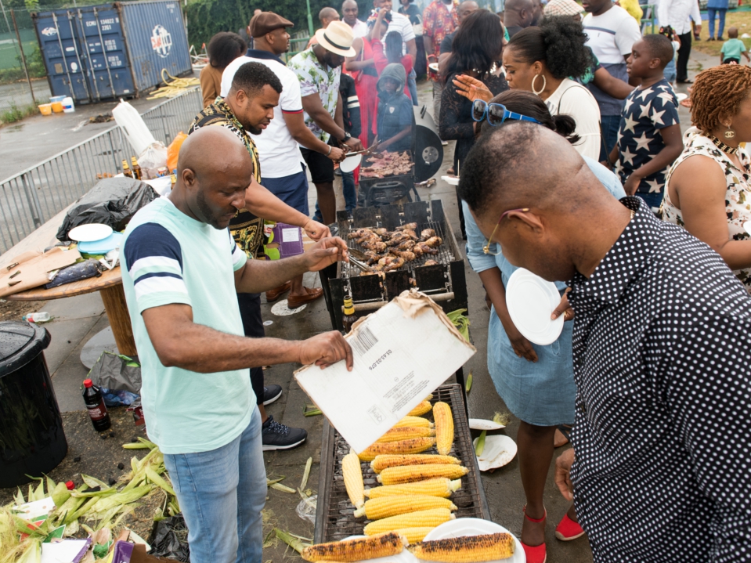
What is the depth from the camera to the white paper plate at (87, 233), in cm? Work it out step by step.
Edge pixels: (68, 233), (112, 231)
Real size parallel to the image plane: about 37.8 cm
Size in pixels = sqrt((112 - 68)^2 + (233 - 231)^2) = 44 px
Focal length: about 580 px
Distance from the camera = focal length * real size / size in pixels = 580 * 37.8 / 44 = 498.3 cm
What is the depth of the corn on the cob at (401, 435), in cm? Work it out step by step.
Edge pixels: (375, 441), (434, 434)
Real size parallel to the image plane: about 34.5 cm
Size in pixels = sqrt((434 - 375)^2 + (441 - 434)^2) = 59 px
Distance from the camera = focal length * real size / size in pixels = 580 * 34.5 / 59 = 339.2 cm
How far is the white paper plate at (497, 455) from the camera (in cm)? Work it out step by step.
Edge pixels: (477, 457), (513, 457)
Real size parallel to the image plane: about 25.1 cm
Size in pixels = 513 - 477 = 36 px
Distance from the camera = focal length * real size / size in pixels = 580 * 25.1 / 36 = 404.4 cm
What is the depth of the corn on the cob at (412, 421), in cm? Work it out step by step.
Edge pixels: (395, 424), (434, 426)
Real size parallel to the image plane: about 23.0 cm
Size in pixels = sqrt((434 - 395)^2 + (426 - 424)^2) = 39 px
Distance from the camera = focal length * real size / size in pixels = 580 * 23.0 / 39 = 342.1 cm
